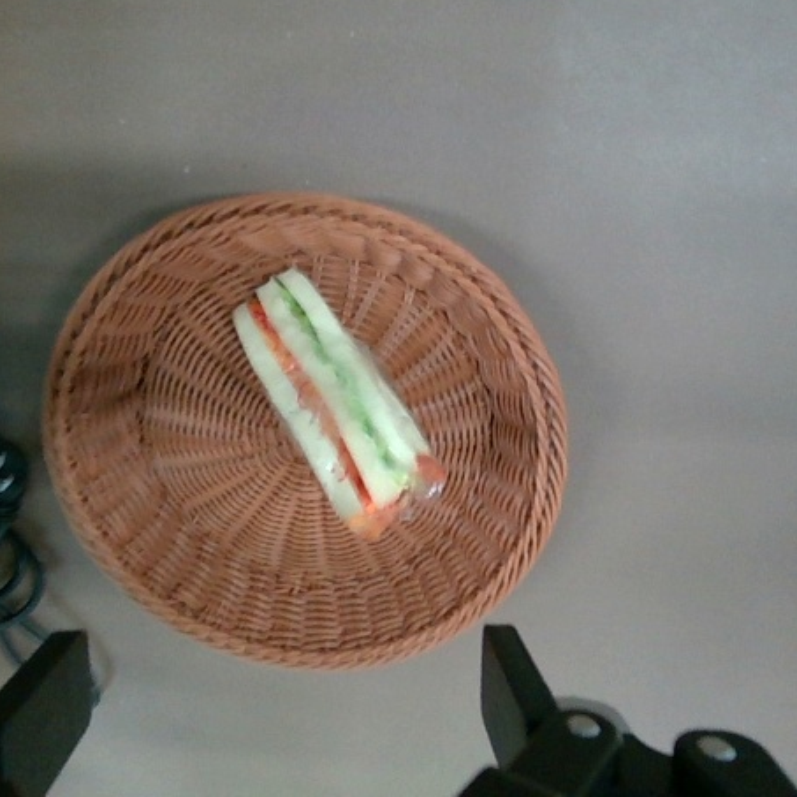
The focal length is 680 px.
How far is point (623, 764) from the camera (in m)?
0.099
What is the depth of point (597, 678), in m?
0.494
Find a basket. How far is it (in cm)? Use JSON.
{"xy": [150, 465], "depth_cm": 43.9}
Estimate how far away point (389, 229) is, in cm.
33.9
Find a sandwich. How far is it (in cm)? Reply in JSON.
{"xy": [335, 402], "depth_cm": 32.8}
